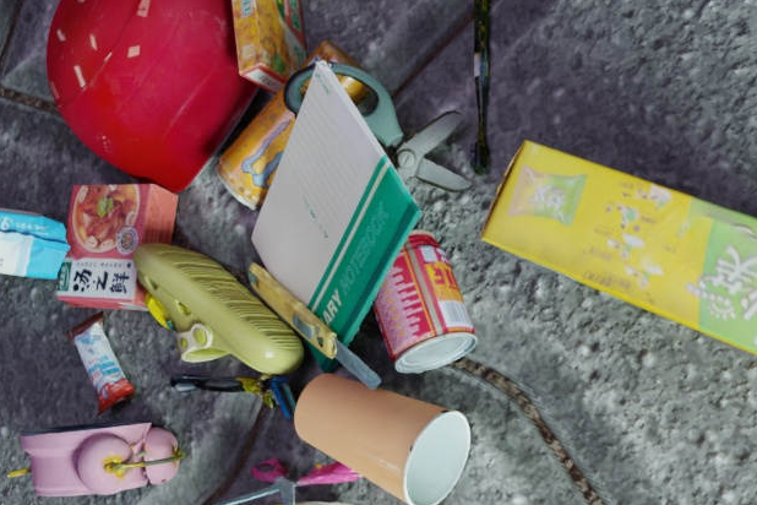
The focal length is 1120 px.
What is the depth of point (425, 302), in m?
0.826
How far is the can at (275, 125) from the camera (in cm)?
95.4
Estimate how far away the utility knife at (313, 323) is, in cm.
91.7
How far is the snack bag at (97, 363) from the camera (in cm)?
107.4
